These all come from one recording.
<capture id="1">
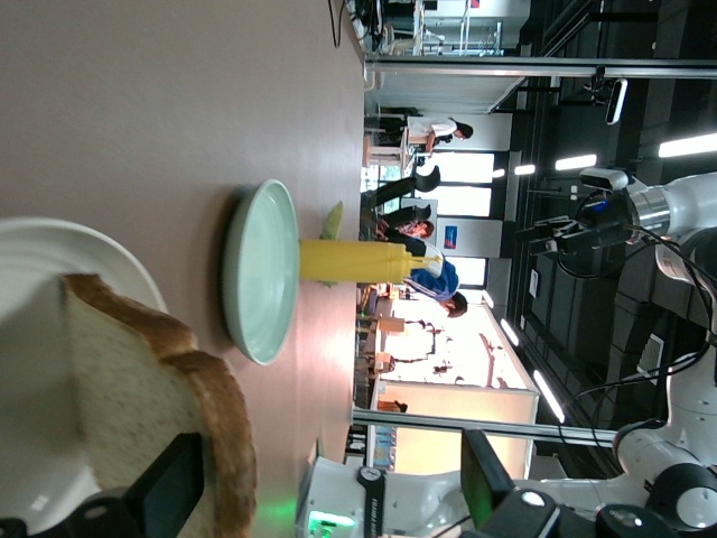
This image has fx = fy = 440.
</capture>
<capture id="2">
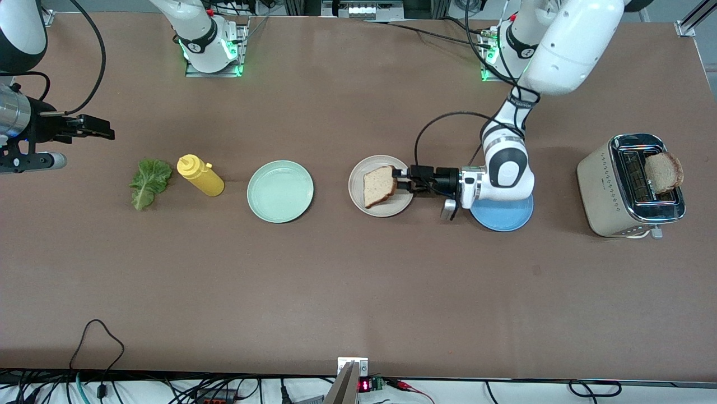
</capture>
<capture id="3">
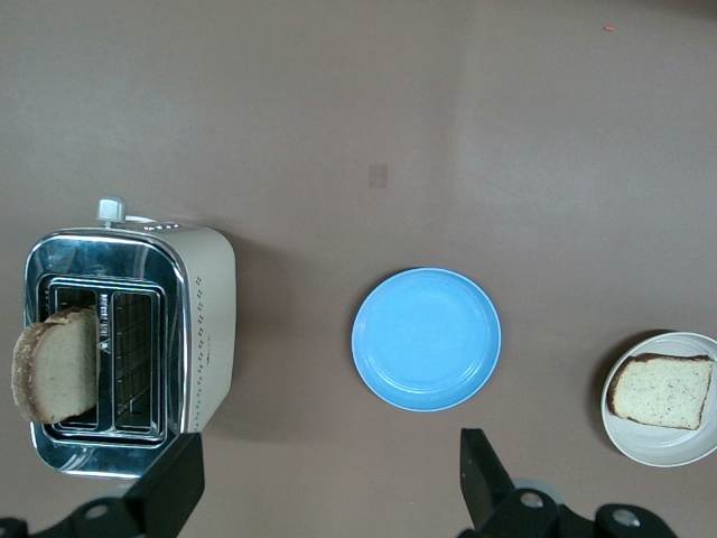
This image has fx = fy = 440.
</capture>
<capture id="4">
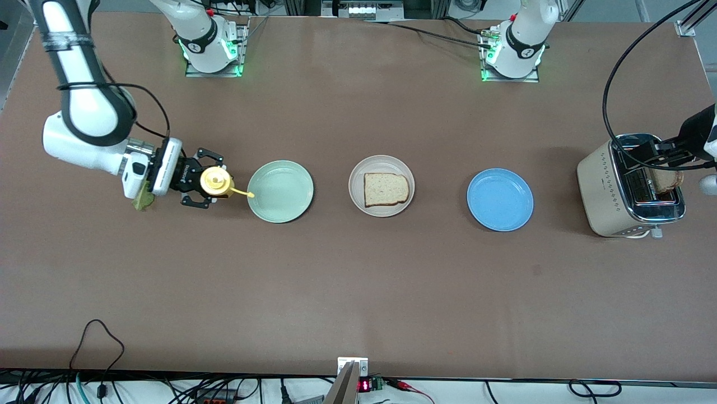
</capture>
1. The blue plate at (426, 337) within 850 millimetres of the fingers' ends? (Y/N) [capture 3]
Y
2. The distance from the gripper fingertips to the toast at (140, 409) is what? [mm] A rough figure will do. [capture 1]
80 millimetres
